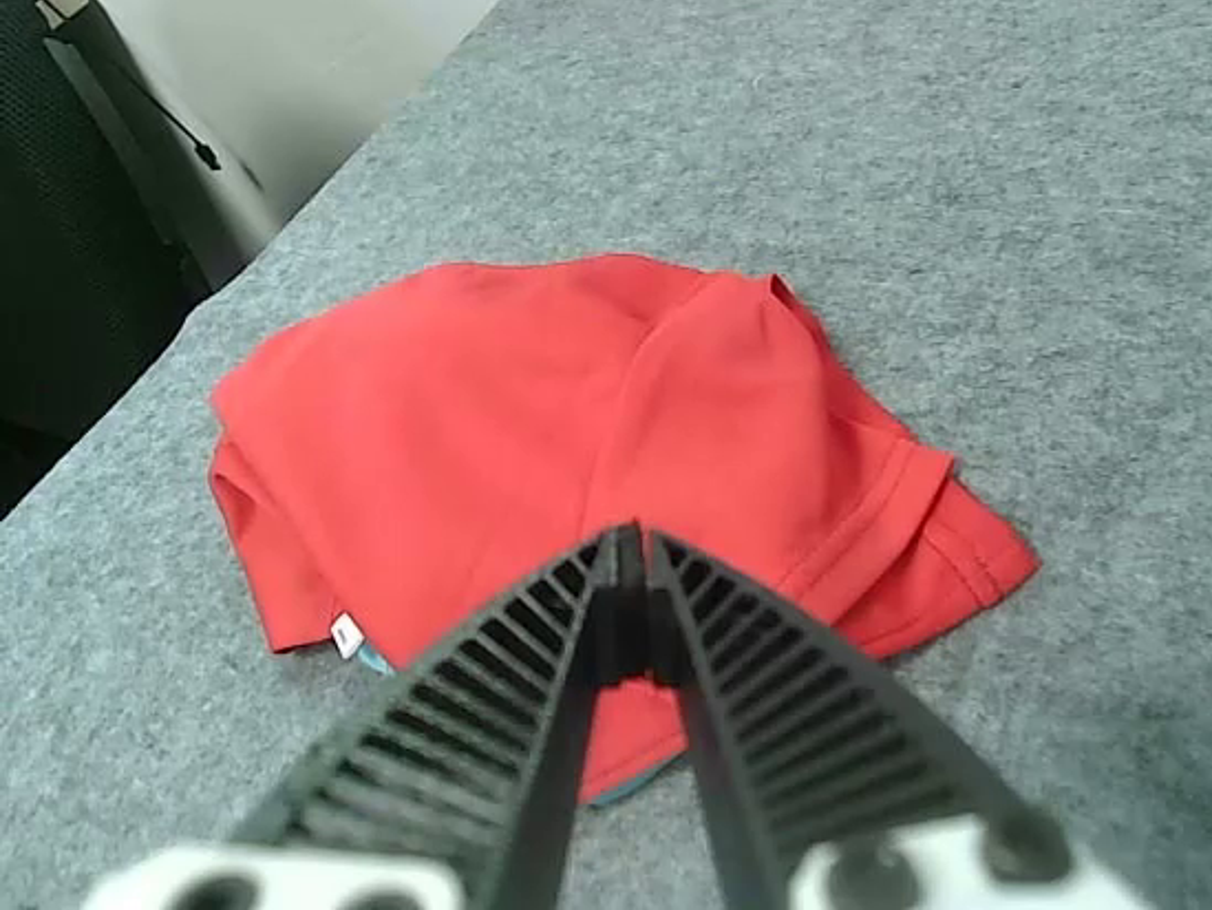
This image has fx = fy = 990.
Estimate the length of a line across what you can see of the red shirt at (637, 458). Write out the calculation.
Physical size ≈ 23.6 cm
Edge pixels: (214, 468), (940, 451)
Size in pixels = √((940 - 214)² + (468 - 451)²) = 726 px
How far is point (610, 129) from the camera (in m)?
0.45
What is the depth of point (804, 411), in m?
0.27
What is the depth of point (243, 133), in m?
0.93
